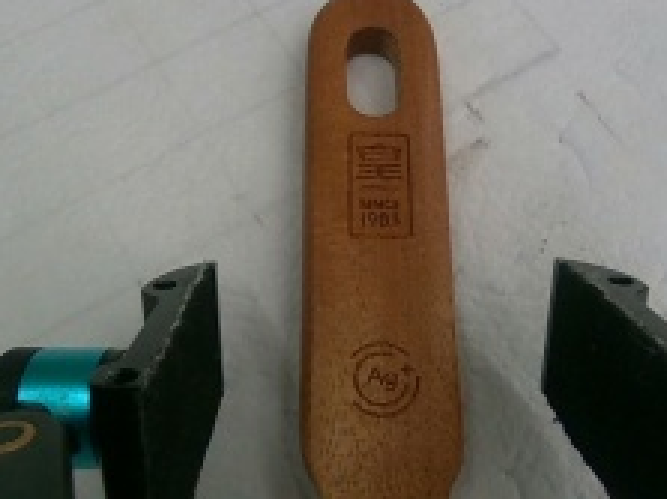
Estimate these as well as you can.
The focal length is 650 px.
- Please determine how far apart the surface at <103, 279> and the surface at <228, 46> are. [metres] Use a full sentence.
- The surface at <228, 46> lies at a distance from the surface at <103, 279> of about 0.054 metres.
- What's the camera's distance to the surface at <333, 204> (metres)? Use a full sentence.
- The surface at <333, 204> appears at a camera distance of 0.109 metres.
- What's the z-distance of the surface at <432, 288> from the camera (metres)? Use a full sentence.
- The camera sees the surface at <432, 288> at a depth of 0.104 metres.
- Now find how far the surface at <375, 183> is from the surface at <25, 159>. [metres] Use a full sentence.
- The distance of the surface at <25, 159> from the surface at <375, 183> is about 0.065 metres.
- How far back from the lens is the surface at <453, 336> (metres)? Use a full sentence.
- Seen from the camera, the surface at <453, 336> lies at a depth of 0.102 metres.
